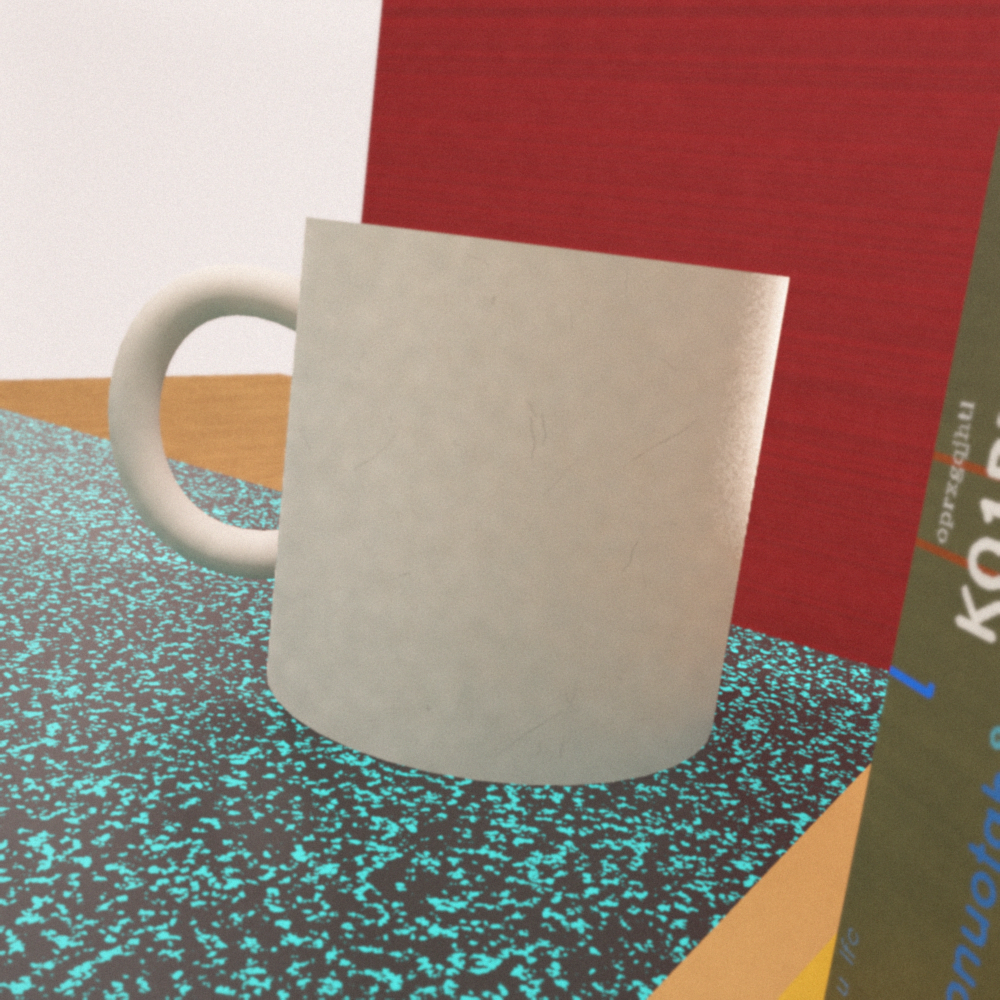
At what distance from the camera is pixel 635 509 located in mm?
195

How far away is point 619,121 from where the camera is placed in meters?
0.613

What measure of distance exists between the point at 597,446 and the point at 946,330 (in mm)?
395

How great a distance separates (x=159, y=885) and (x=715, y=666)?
10.9 centimetres

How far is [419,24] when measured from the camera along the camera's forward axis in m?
0.678

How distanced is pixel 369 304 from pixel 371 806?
8.0 centimetres

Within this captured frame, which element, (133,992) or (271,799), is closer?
(133,992)

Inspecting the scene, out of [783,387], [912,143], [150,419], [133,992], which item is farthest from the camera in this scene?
[783,387]

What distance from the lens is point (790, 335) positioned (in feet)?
1.883

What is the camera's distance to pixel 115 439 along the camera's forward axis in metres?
0.233

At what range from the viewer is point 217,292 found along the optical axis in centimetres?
22.6

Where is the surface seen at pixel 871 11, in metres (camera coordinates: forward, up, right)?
(0.537, 0.220, 0.167)

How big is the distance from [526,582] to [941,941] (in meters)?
0.092

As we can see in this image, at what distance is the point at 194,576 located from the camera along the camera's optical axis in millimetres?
292

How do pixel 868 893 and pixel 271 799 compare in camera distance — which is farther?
pixel 271 799

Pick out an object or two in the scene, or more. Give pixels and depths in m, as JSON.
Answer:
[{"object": "mug", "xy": [485, 493], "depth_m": 0.191}]

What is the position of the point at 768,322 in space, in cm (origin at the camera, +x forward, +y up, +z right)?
(20.6, 3.1, 4.6)

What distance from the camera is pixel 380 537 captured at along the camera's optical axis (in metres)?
0.198
